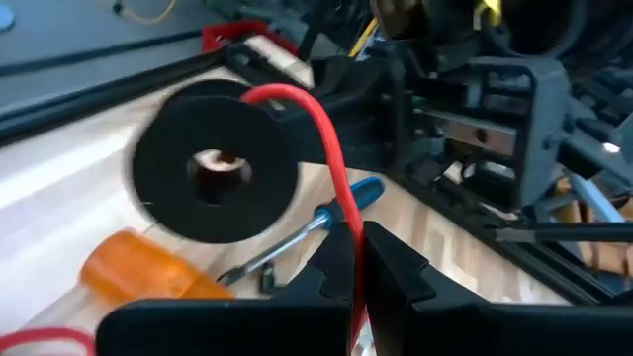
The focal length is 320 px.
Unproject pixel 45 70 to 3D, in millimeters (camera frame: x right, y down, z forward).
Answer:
(-1200, -486, 1391)

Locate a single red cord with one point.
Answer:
(321, 130)

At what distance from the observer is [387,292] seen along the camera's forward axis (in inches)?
2.70

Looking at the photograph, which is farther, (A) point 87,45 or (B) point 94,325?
(A) point 87,45

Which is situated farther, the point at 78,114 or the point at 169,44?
the point at 169,44

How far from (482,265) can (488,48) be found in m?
0.386

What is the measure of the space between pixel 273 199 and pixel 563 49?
6.48 inches

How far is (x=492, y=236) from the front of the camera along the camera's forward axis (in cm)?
48.7

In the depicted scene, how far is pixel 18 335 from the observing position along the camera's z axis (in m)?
0.201

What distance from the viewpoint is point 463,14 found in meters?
0.152

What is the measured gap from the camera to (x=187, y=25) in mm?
2227

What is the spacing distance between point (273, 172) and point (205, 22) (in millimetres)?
2659

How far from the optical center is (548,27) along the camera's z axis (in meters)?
0.163

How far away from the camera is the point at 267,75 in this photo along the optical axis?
0.533 meters

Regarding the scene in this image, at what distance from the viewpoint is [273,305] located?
0.113 ft

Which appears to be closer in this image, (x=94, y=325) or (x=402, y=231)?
(x=94, y=325)

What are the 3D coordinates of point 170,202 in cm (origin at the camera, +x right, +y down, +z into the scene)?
(-5.8, 0.8, 12.4)

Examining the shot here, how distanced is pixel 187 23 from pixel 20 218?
2.400m
